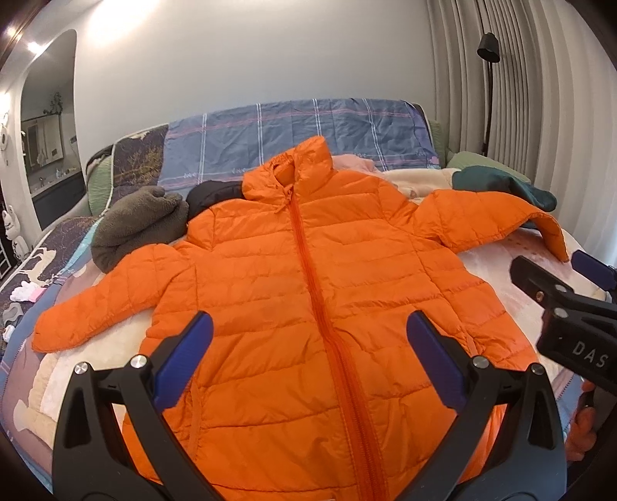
How far does the spot at (415, 163) sit from the orange zip at (312, 270)? Measure in millimeters. Roughly is fine. Tell me briefly.
roughly 1129 mm
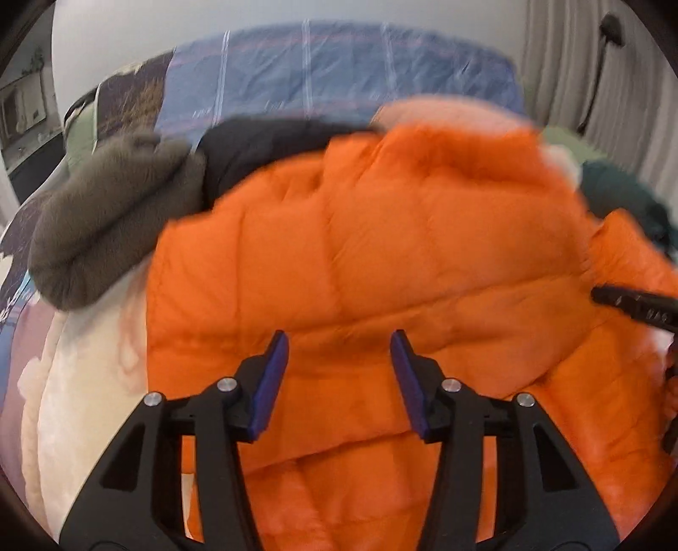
How far does the black garment at (263, 148) sit from the spot at (204, 324)? Measure in millimeters. Roughly is fine. Tell me briefly.
roughly 182 mm
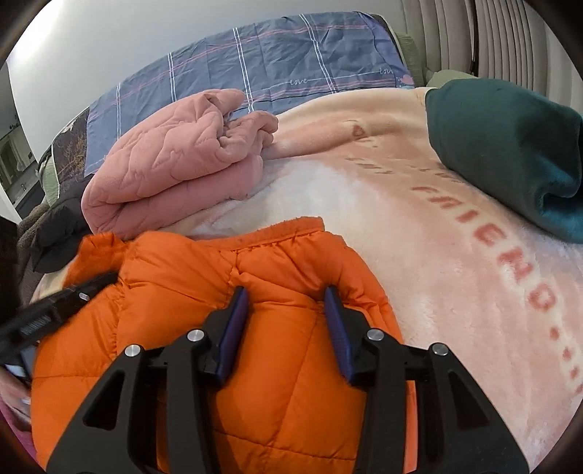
How far does the blue plaid pillowcase at (262, 69) sit from the pink blanket at (456, 233)? Measure in millimeters. Roughly is fine. Tell me briefly.
roughly 869 mm
